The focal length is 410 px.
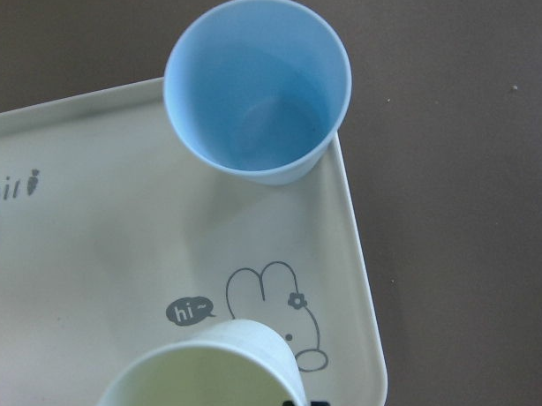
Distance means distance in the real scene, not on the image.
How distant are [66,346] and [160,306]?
6.3cm

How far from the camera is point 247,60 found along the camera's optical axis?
20.5cm

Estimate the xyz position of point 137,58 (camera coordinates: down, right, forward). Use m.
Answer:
(-0.095, -0.088, 0.269)

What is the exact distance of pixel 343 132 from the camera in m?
0.246

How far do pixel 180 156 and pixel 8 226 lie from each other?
121mm

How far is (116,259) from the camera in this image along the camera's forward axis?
0.251 metres

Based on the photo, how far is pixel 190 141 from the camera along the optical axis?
175 millimetres

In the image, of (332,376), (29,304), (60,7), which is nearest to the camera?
(332,376)

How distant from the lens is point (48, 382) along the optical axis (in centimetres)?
24.6

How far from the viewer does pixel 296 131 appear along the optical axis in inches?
9.64

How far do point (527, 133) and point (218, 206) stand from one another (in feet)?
0.604

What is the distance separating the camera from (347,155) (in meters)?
0.243

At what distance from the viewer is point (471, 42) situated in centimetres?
24.3

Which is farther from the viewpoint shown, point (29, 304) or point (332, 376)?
point (29, 304)

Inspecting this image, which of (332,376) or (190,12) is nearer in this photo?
(332,376)

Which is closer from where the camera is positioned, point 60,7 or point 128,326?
point 128,326

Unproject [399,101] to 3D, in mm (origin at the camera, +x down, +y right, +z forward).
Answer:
(-61, 77, 244)

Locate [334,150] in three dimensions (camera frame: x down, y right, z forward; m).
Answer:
(-0.031, 0.037, 0.240)

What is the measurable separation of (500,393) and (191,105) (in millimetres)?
219

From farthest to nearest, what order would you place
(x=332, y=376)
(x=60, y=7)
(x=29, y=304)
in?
(x=60, y=7) > (x=29, y=304) > (x=332, y=376)

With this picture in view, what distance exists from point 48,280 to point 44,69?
0.464 ft

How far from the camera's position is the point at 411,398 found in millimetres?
222

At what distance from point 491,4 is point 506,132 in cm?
8.0
